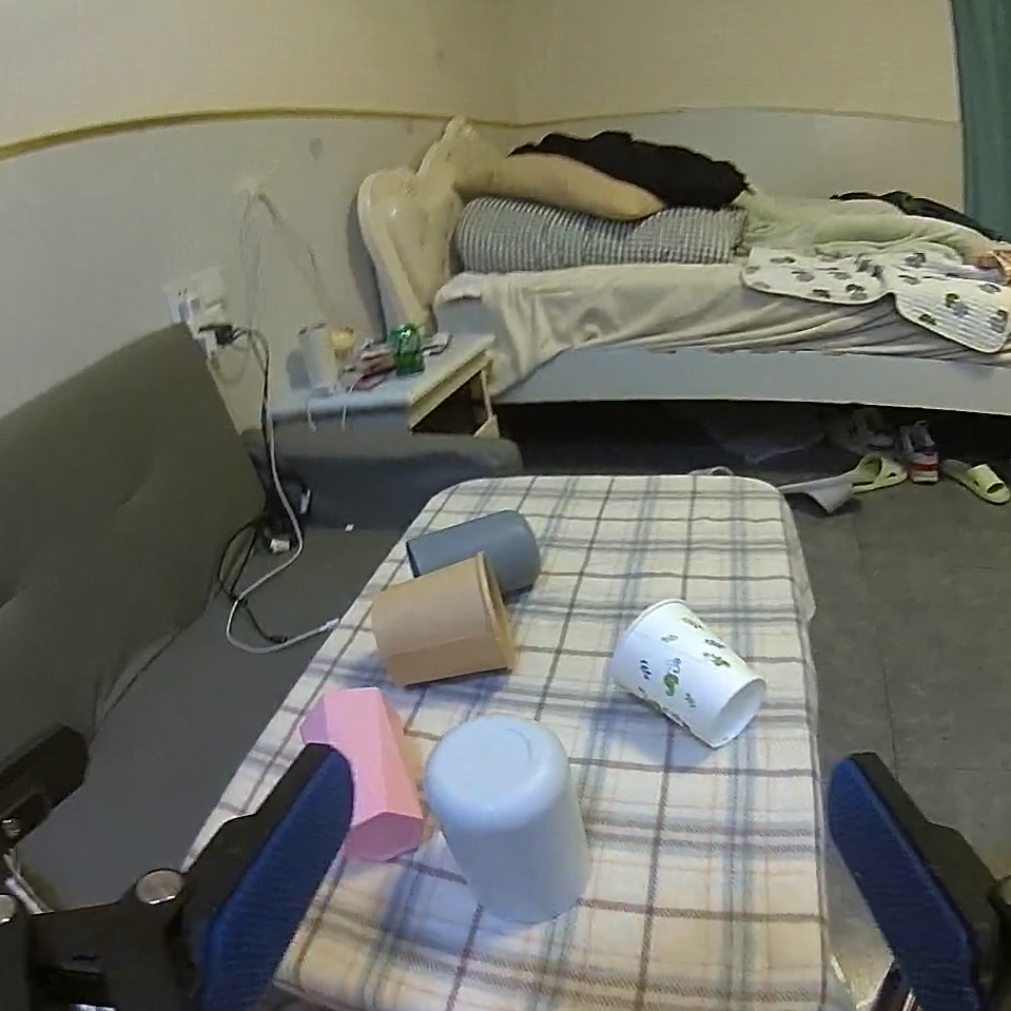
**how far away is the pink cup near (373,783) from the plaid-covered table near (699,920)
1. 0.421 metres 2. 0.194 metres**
2.

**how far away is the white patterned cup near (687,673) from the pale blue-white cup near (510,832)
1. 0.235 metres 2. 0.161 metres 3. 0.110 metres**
2.

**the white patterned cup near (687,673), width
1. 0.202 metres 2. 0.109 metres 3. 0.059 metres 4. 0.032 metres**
3.

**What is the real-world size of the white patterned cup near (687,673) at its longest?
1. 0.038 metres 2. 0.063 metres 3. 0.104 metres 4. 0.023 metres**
3.

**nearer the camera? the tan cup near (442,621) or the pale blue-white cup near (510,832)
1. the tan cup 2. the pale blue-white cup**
2.

